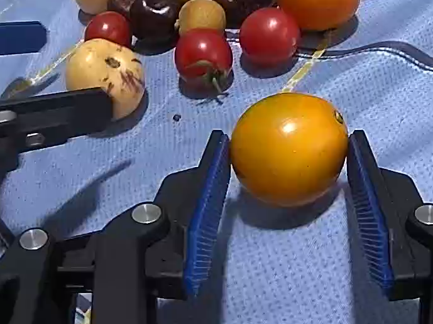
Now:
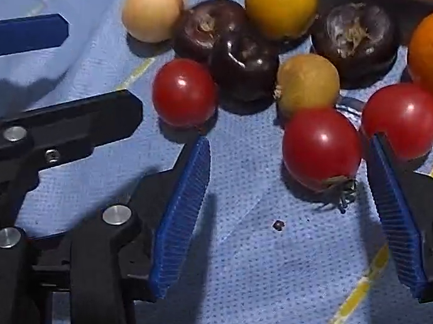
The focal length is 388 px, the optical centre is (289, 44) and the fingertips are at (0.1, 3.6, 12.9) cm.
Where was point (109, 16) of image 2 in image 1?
[65, 3]
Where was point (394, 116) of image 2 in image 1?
[258, 29]
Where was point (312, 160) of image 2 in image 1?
[191, 60]
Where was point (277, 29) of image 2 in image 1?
out of view
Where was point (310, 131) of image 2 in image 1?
[193, 42]
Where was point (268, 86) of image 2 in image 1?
[173, 25]
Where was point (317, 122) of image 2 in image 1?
[199, 36]
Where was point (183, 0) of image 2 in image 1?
out of view
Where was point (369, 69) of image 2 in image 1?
[251, 9]
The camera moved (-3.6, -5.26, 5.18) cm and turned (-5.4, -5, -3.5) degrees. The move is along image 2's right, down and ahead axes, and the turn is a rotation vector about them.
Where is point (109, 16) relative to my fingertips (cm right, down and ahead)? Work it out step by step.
In image 1: (65, 3)
Lens distortion: too large to triangulate
Estimated depth ≈ 23.1 cm
Right of the camera ≈ -11.6 cm
Down from the camera ≈ -1.8 cm
Offset = (right, down, depth) - fingertips = (-11.6, -1.8, 23.1) - (0.1, 3.6, 12.9) = (-11.7, -5.4, 10.2) cm
Would the fingertips close on that exact spot? no
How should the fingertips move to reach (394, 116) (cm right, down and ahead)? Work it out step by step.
In image 1: (258, 29)
Lens distortion: small
Corrected for the turn = (258, 29) rotated by (5.4, 5, 3.5) degrees = (294, -9)
Shift in y = -9 - 116 = -125 px
Pixels from centre = -9 - 44 = -53 px
Depth = (focal length × move down - pixels from centre × move ahead) / shift = (388 × (-5.26) - (-53) × 5.18) / (-125) = (-2040.88 - (-274.54)) / (-125) = -1766.34 / (-125) = 14.1 cm
Right of the camera = (x - centre x) × depth / focal length = (394 - 289) × 14.1 / 388 = 3.8 cm
Down from the camera = (y - centre y) × depth / focal length = (116 - 44) × 14.1 / 388 = 2.6 cm
Offset = (right, down, depth) - fingertips = (3.8, 2.6, 14.1) - (0.1, 3.6, 12.9) = (3.7, -1.0, 1.2) cm
Would the fingertips close on that exact spot? maybe
